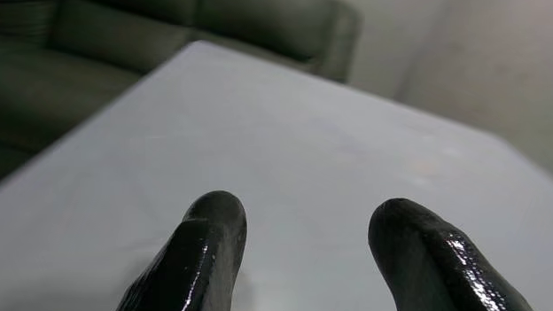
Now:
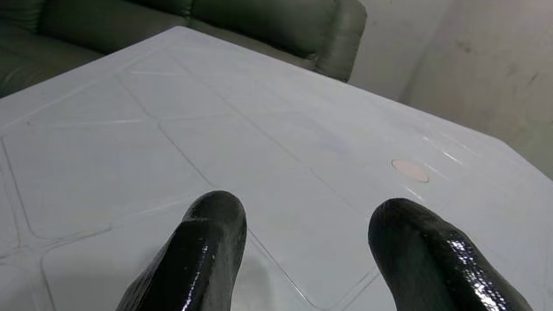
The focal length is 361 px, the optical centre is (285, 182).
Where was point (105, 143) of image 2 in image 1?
[176, 158]
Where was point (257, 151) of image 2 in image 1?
[292, 159]
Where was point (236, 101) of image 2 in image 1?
[263, 113]
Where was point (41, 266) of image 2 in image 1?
hidden
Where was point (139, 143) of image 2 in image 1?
[200, 157]
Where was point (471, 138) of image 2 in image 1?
[468, 136]
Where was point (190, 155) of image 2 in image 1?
[242, 165]
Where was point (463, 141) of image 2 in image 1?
[462, 139]
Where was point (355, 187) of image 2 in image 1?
[376, 186]
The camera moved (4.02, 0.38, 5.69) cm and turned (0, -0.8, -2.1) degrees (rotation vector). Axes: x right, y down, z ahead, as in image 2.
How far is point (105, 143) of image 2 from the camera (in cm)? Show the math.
Same point in image 1: (176, 158)
Lens distortion: small
Without the rotation = (176, 158) rotated by (0, 0.8, 2.1) degrees = (182, 154)
Shift in x = 182 - 105 = 77 px
Pixels from centre = 182 - 285 = -103 px
Depth = (focal length · move right - pixels from centre · move ahead) / shift = (361 · 4.02 - (-103) · 5.69) / 77 = (1451.22 - (-586.07)) / 77 = 2037.29 / 77 = 26.5 cm
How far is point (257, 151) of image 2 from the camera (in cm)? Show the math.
Same point in image 1: (292, 159)
Lens distortion: small
Without the rotation = (292, 159) rotated by (0, 0.8, 2.1) degrees = (298, 159)
Shift in x = 298 - 257 = 41 px
Pixels from centre = 298 - 285 = 13 px
Depth = (focal length · move right - pixels from centre · move ahead) / shift = (361 · 4.02 - 13 · 5.69) / 41 = (1451.22 - 73.97) / 41 = 1377.25 / 41 = 33.6 cm
